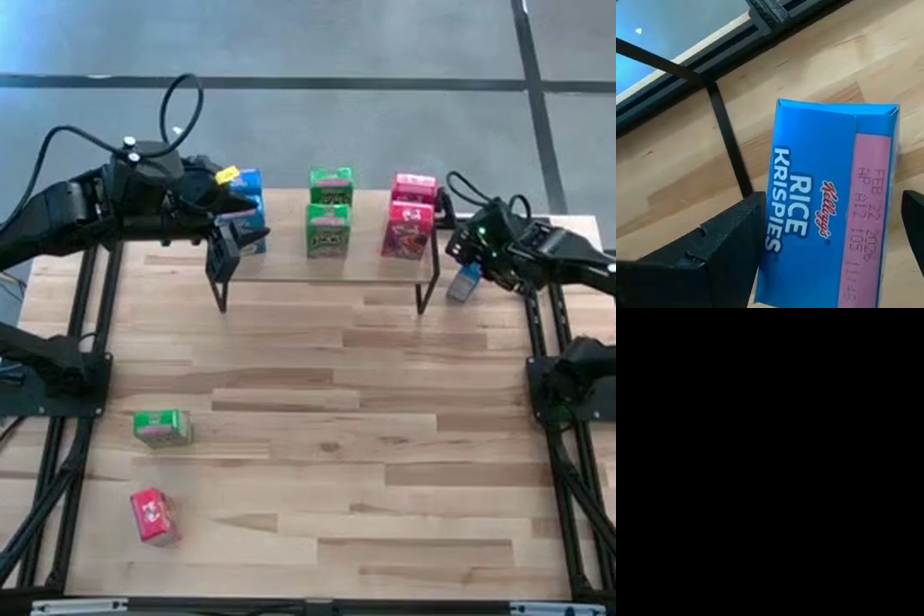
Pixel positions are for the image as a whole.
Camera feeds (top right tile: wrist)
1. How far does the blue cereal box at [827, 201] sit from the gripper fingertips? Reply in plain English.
The blue cereal box at [827, 201] lies roughly 26 mm from the fingertips.
